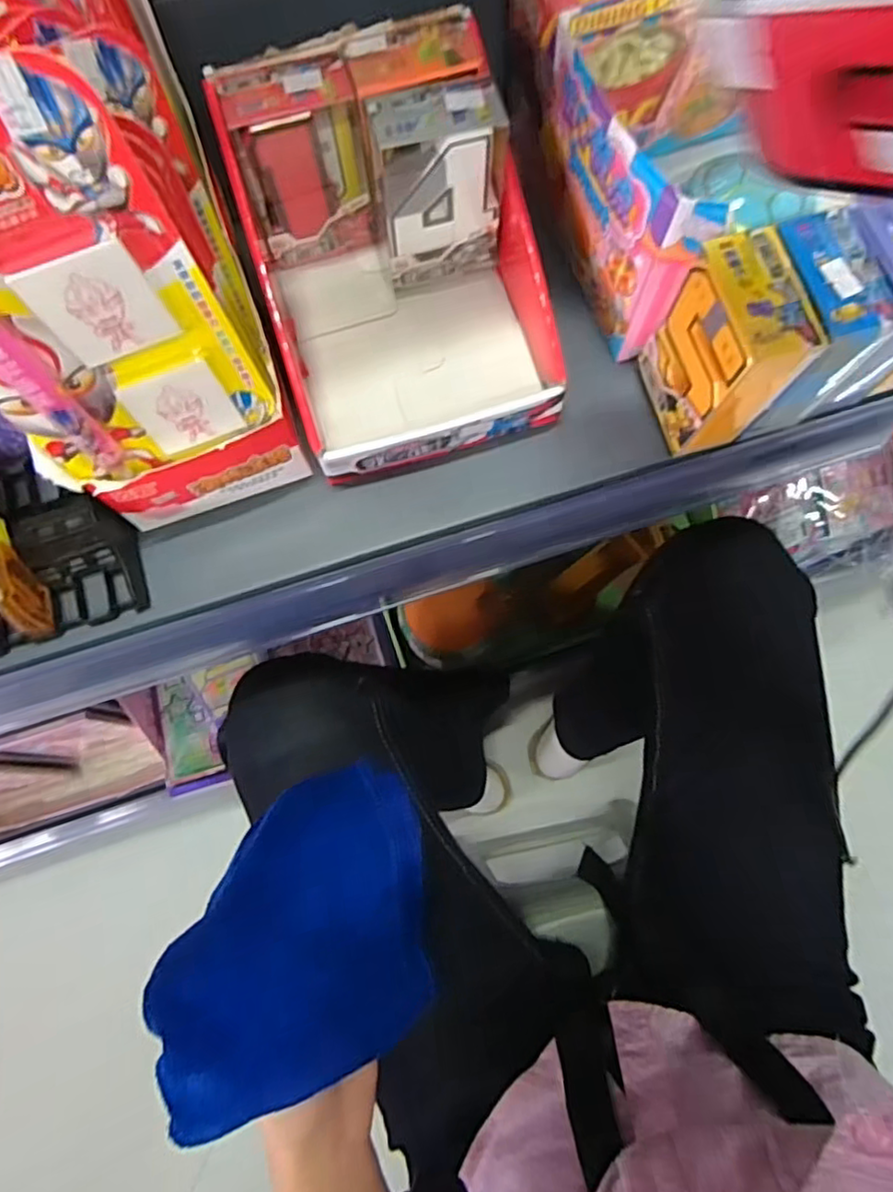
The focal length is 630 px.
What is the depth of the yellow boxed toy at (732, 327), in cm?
35.9
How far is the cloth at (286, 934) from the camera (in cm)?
38.4
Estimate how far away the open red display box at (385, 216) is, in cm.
38.5
